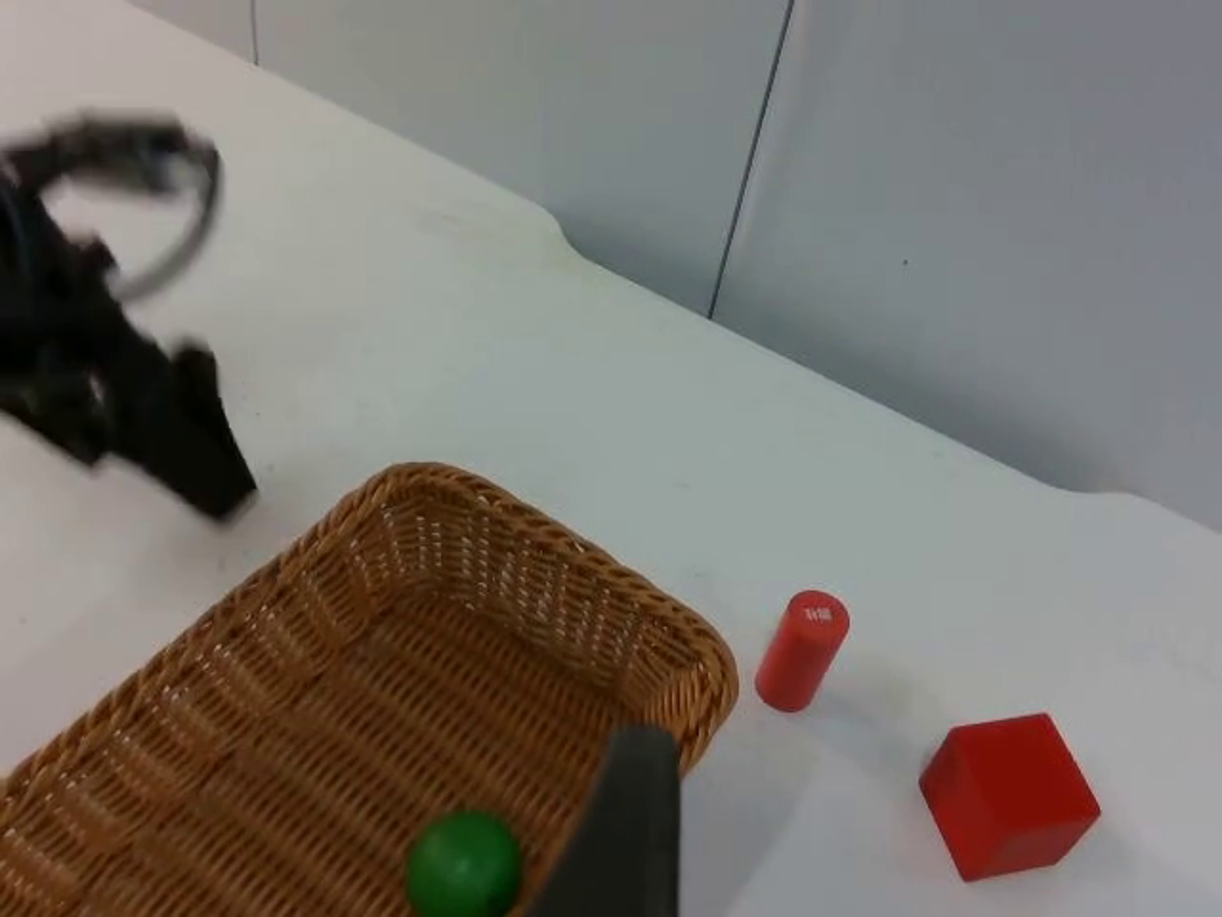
- What's the actual width across the cylinder at pixel (802, 650)? In inches, please.
- Roughly 1.1 in.
- Give an estimate of the distance between the ball at pixel (464, 866) and the basket at pixel (476, 503). In inches, please.
- Roughly 6.7 in.
- From the camera, how far is the ball at pixel (464, 866)? In inches, please.
- Roughly 17.1 in.
